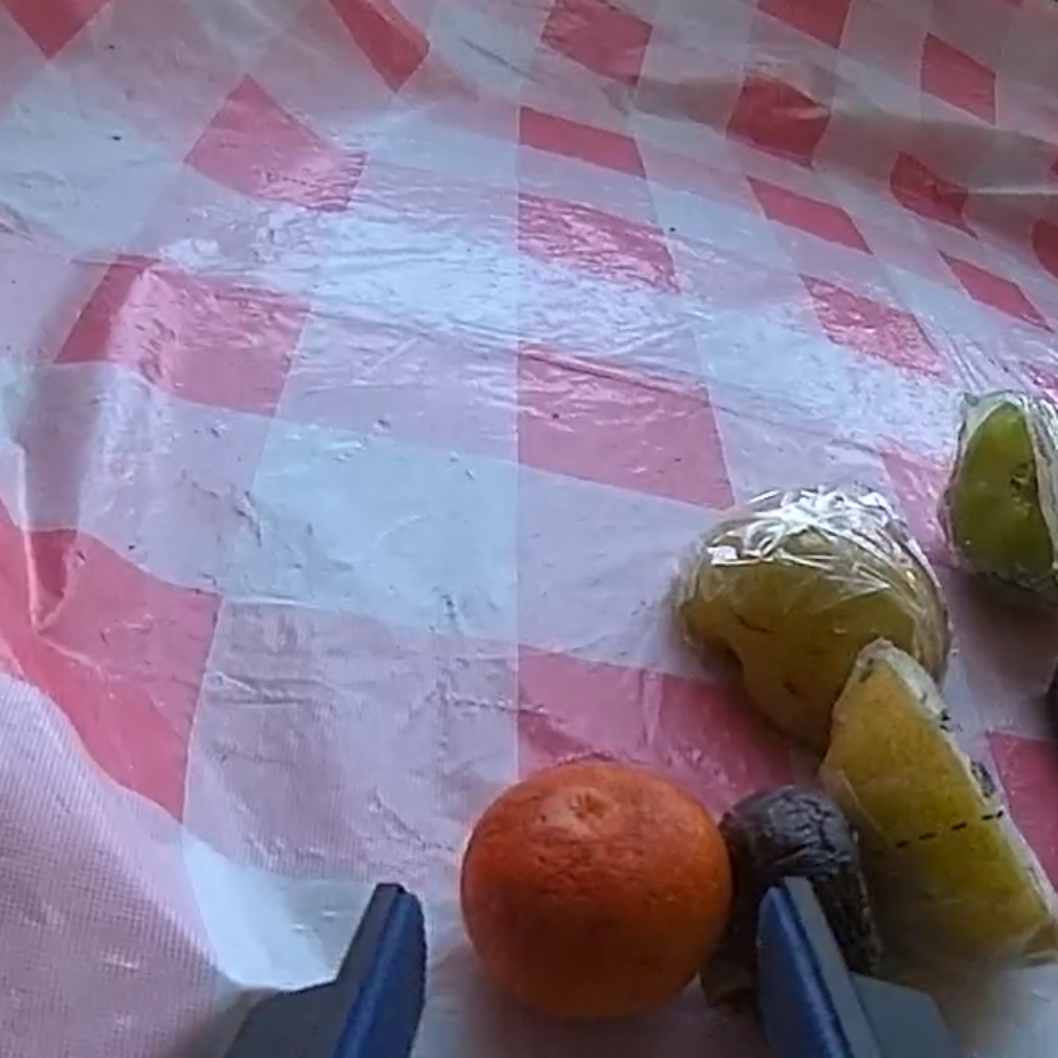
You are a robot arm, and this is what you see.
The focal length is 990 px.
> Switching this landscape shot to portrait by rotating it 90 degrees to the left, is the fruit at column 952, row 869 below or above the orange at column 596, row 883? Answer in JSON.
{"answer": "above"}
> Shove the fruit at column 952, row 869 toward the orange at column 596, row 883: does it go right or left in this picture? Answer in JSON.
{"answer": "left"}
> When the red-and-white checked plastic cloth at column 185, row 318 is dragged toward the photo's centre, which side of it trails, right or left? Answer in JSON.
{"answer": "left"}
